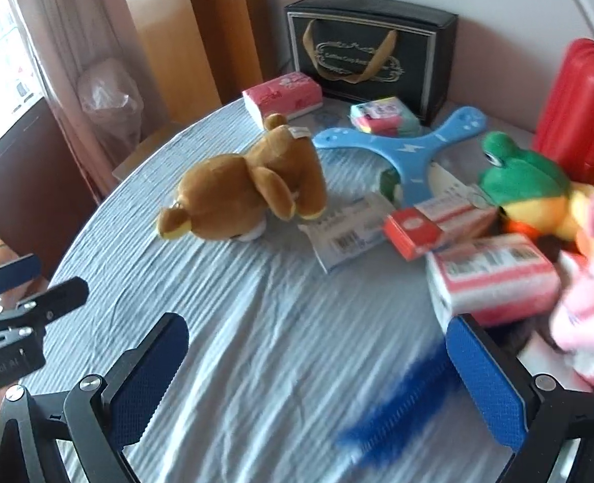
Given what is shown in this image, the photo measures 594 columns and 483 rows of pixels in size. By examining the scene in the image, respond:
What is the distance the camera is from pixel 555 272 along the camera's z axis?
21.7cm

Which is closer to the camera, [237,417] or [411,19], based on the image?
[237,417]

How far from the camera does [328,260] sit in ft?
1.107

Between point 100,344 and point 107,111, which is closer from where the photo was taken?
point 100,344

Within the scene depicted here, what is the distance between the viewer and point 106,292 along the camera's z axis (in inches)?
14.77

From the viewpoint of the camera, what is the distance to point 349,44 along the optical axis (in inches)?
16.49

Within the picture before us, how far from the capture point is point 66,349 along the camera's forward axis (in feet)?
1.088

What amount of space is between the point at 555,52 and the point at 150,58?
3.169 feet

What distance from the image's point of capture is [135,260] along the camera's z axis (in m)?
0.397

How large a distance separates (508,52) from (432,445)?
565 mm

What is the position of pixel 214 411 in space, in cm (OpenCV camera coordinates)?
(-8.5, 17.1, 27.7)

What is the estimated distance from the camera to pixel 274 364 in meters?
0.299

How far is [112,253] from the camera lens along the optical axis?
41.1 cm

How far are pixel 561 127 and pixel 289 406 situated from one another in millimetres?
437

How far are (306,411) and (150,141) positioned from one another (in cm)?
91.2

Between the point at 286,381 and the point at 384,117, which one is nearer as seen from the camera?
the point at 286,381

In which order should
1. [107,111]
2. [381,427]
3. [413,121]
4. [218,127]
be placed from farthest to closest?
[107,111] > [218,127] > [413,121] > [381,427]

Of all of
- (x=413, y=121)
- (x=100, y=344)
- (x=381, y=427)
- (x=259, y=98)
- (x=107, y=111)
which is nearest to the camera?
(x=381, y=427)

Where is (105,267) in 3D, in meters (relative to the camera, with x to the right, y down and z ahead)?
(-0.281, 0.041, 0.399)

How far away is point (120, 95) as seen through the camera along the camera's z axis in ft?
3.055

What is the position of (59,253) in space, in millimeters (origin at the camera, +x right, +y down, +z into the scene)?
(-1177, 76, 1227)

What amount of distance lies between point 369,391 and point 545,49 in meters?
0.552

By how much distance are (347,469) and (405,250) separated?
0.697 feet
